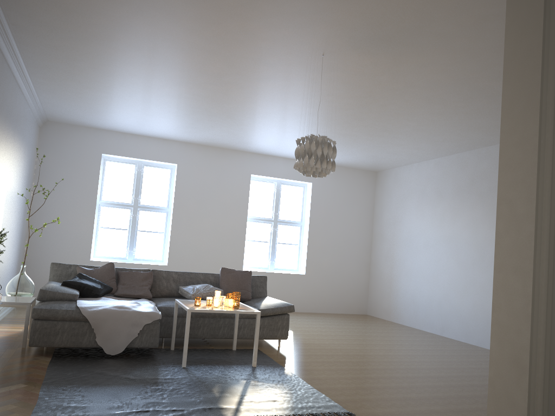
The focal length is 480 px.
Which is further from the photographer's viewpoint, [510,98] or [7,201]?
[7,201]

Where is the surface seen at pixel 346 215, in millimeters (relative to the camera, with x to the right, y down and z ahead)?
(1314, 5, 9212)

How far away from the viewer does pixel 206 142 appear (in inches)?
316

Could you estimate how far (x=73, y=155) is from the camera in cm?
755

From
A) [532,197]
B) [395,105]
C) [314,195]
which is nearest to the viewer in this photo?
[532,197]

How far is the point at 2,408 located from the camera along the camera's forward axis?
2.87 metres

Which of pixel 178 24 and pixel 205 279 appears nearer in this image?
pixel 178 24

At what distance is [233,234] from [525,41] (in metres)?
7.16

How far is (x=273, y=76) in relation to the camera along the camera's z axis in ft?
15.6

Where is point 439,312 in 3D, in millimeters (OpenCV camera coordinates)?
(2493, 1485, 7380)

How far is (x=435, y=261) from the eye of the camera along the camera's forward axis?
7591 millimetres

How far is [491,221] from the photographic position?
6.59m

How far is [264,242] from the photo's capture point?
887 cm

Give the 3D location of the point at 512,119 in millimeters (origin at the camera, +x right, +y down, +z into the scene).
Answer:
(727, -295, 1484)

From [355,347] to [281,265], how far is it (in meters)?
3.38

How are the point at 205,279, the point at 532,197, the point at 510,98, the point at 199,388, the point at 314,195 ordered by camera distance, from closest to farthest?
the point at 532,197 → the point at 510,98 → the point at 199,388 → the point at 205,279 → the point at 314,195

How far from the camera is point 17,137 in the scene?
5620 mm

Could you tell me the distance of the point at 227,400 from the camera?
335 cm

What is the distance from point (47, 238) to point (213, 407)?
530 cm

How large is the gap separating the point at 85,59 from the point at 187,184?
11.8 feet

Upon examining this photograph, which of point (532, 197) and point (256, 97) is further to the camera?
point (256, 97)

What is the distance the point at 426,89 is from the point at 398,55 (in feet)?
2.82

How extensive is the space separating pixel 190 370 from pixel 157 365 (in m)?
0.30
